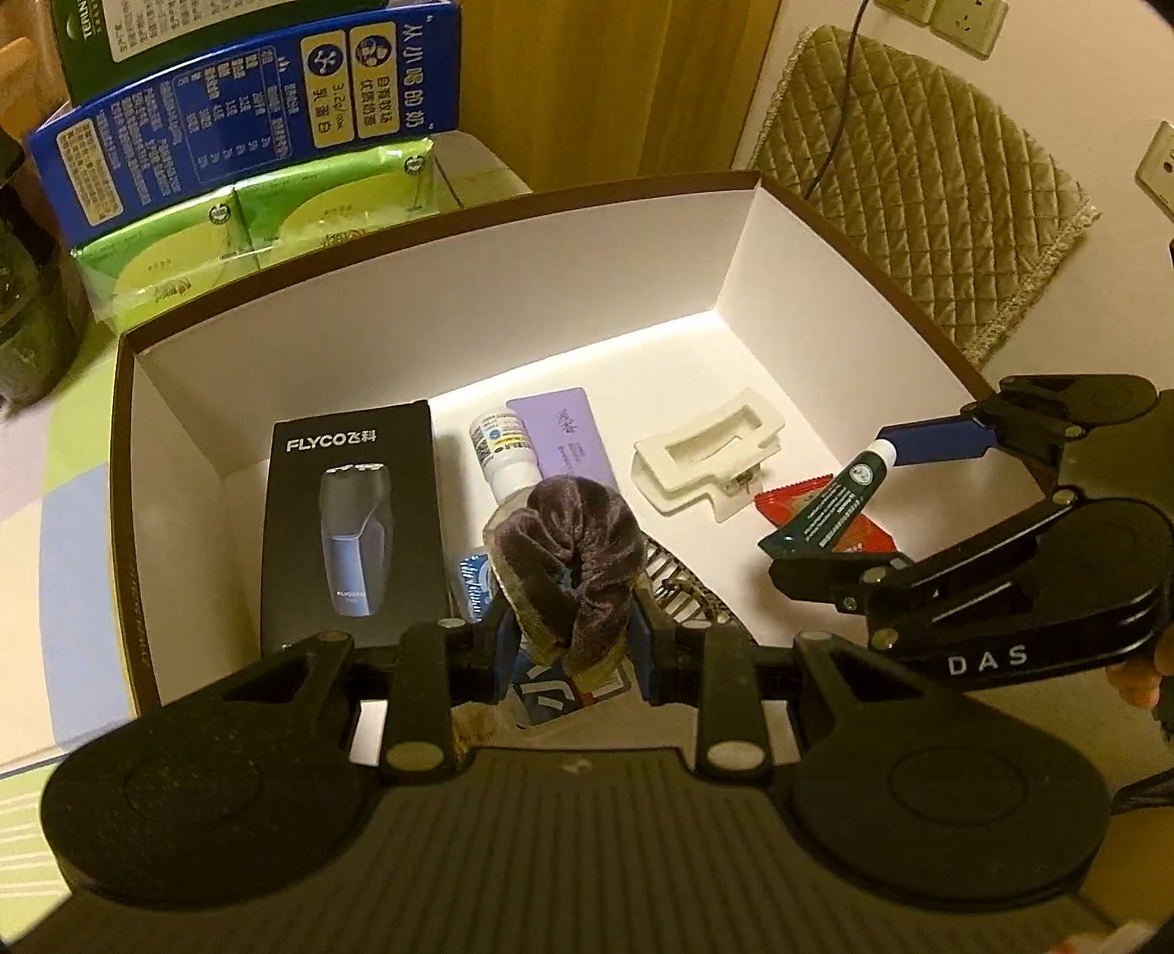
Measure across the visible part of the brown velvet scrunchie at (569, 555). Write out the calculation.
Physical size: about 5.3 cm
Edge pixels: (537, 484), (619, 663)
Apparent size = sqrt((619 - 537)^2 + (663 - 484)^2) = 197 px
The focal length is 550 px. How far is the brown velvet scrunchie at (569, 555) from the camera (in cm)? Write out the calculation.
Depth = focal length * physical size / apparent size = 550 * 5.3 / 197 = 14.8 cm
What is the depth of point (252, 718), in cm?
6.0
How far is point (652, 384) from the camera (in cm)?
32.8
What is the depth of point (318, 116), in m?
0.25
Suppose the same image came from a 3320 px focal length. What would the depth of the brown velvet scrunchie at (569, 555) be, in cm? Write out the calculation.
Depth = focal length * physical size / apparent size = 3320 * 5.3 / 197 = 89.3 cm
